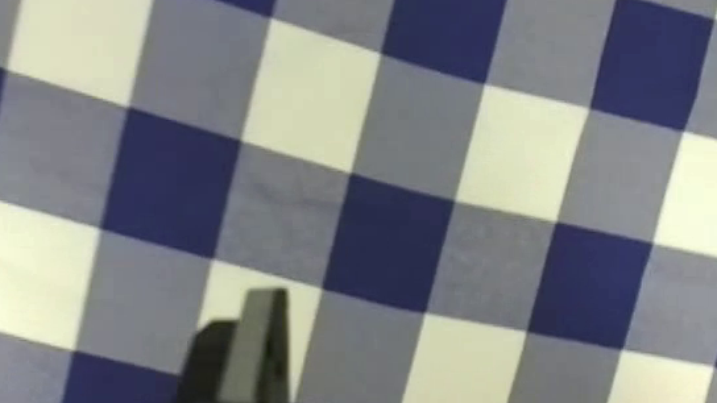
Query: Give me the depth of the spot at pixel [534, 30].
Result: Estimated at 34.8 centimetres.
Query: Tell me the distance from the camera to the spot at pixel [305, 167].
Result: Its depth is about 34.1 centimetres.
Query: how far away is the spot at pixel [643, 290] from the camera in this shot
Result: 37.0 centimetres from the camera.
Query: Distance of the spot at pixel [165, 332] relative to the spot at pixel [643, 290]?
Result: Roughly 18.1 centimetres in a straight line.
